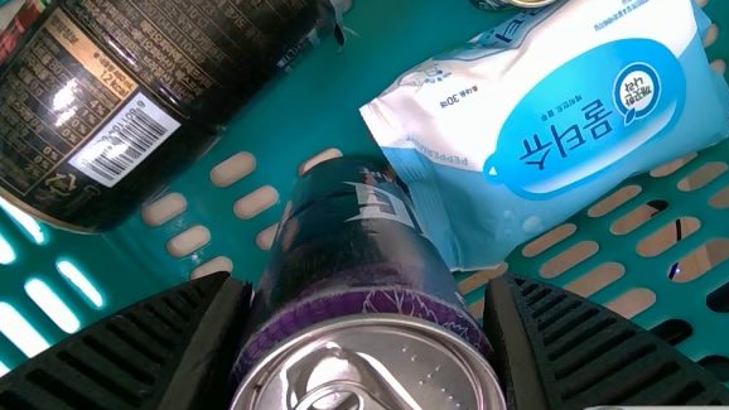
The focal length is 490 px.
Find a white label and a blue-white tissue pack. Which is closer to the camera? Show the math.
White label: pixel (135, 131), depth: about 14.9 cm
Blue-white tissue pack: pixel (511, 130), depth: about 17.7 cm
Depths: 14.9 < 17.7
Answer: white label
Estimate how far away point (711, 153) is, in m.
0.210
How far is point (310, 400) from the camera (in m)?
0.089
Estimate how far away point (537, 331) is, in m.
0.097
